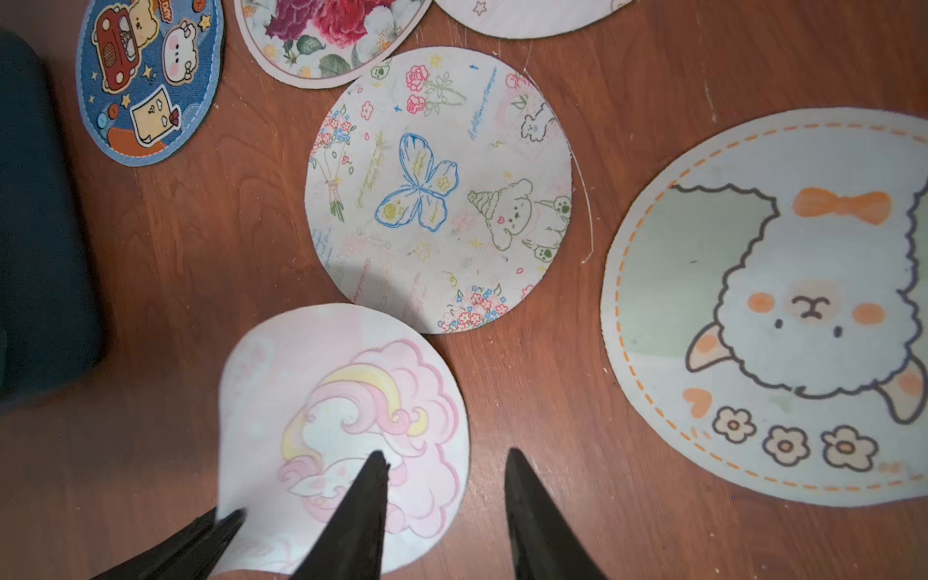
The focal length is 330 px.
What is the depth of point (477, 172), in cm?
20.1
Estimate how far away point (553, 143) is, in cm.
18.9
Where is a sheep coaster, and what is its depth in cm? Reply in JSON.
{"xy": [779, 312], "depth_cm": 16.2}
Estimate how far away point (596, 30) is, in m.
0.183
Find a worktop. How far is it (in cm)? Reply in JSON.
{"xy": [553, 402], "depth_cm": 19.1}
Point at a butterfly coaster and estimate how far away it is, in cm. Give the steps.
Position in the image: (436, 195)
Edges: (318, 132), (562, 242)
Apparent size = sqrt((562 - 318)^2 + (242 - 132)^2) = 268 px
Actual size: about 18.0 cm
Distance = focal length * actual size / apparent size = 330 * 18.0 / 268 = 22.2 cm
